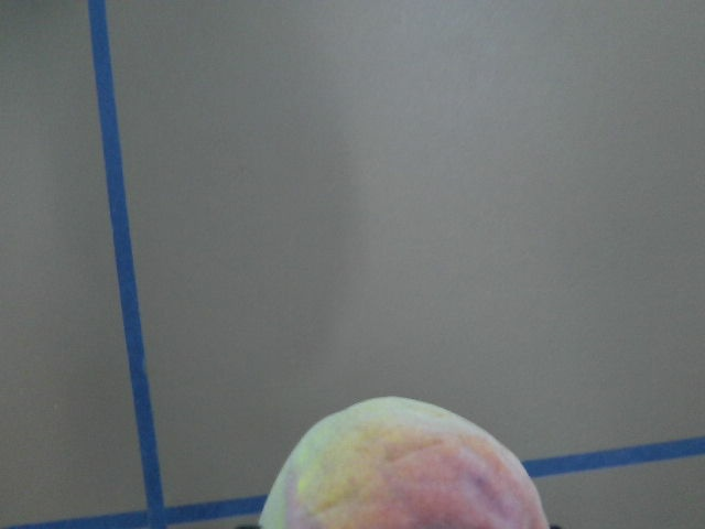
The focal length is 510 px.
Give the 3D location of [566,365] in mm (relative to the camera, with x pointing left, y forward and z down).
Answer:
(-120, 285, 58)

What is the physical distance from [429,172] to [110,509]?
26.2 cm

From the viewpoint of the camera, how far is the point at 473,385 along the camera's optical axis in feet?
0.937

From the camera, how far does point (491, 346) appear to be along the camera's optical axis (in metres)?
0.286

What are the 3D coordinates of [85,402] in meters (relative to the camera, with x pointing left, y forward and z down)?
(0.152, 0.288, 0.080)

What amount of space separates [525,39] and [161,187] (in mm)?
224

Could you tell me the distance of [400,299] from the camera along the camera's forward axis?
0.941ft

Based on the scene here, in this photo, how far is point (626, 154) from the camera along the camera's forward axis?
0.286 meters

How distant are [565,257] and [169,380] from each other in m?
0.234

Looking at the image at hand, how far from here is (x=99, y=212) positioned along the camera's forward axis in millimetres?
290

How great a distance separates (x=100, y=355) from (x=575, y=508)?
11.06 inches

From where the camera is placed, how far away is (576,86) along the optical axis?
28.7 cm

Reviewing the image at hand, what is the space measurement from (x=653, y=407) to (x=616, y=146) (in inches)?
5.84

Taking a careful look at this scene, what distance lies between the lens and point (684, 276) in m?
0.285

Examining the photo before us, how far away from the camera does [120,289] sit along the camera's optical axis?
289mm

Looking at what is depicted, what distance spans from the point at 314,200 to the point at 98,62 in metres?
0.147

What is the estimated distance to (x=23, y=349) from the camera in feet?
0.948

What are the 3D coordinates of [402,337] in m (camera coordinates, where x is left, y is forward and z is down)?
(-0.028, 0.287, 0.042)
